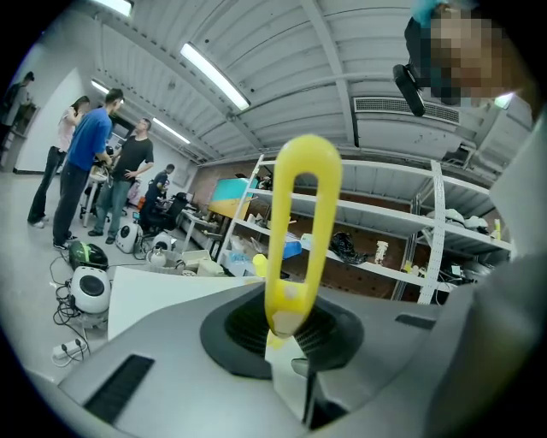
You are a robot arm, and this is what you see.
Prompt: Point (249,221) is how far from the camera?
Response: 153.7 cm

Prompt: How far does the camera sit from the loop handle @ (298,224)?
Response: 185.0 cm

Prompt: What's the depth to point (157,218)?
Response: 201.3 cm

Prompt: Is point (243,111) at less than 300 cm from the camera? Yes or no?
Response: yes

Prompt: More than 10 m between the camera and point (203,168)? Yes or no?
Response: no

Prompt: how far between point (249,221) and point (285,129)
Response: 192.3 cm

